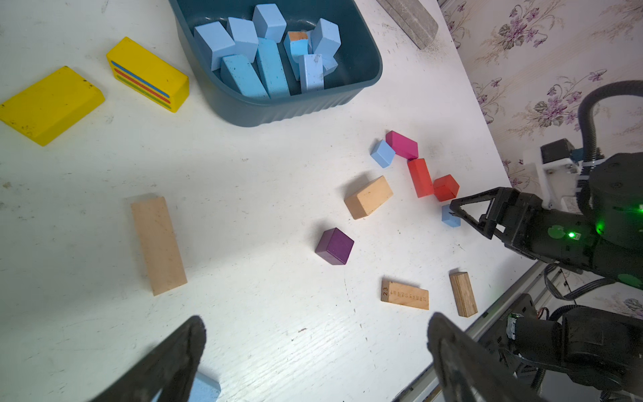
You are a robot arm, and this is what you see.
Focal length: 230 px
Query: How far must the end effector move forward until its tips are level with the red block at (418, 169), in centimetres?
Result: ~29.6 centimetres
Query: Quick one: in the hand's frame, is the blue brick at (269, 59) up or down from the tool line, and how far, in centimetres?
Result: 10.5 centimetres up
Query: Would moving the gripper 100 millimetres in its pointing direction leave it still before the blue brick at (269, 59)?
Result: yes
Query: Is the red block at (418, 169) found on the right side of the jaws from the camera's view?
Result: yes
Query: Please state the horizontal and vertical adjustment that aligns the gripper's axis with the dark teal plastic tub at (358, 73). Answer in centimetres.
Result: 6.3 centimetres to the right, 9.1 centimetres up
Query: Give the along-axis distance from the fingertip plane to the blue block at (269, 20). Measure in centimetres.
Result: ~28.3 centimetres
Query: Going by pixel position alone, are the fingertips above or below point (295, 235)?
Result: below
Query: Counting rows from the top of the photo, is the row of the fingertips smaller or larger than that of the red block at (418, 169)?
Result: larger
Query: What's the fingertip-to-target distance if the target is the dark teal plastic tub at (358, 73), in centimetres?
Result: ~34.7 centimetres
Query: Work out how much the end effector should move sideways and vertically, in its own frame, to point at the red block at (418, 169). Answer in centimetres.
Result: 17.0 centimetres to the right, 4.4 centimetres down
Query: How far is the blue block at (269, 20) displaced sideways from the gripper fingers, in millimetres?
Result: 61 millimetres to the left
